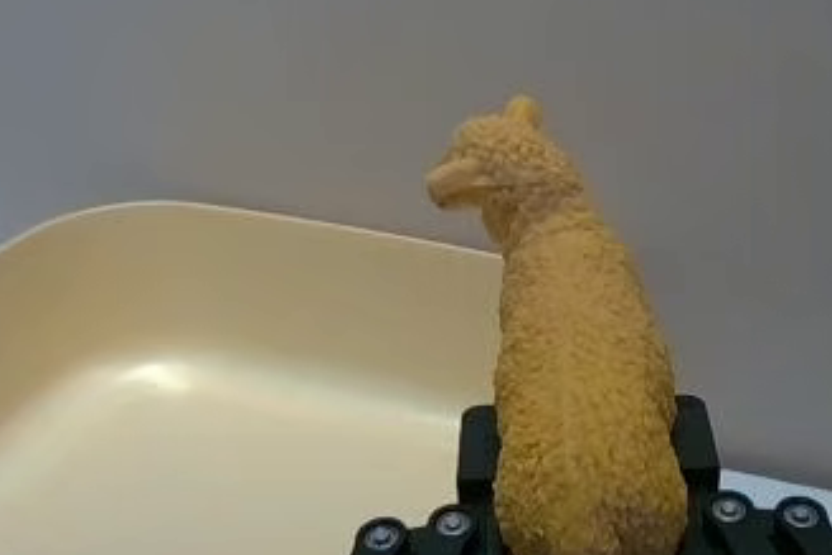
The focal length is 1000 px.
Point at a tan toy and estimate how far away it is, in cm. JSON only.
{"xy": [589, 477], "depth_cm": 14.9}
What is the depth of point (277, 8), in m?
0.392
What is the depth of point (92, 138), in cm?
43.7
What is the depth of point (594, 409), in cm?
15.4
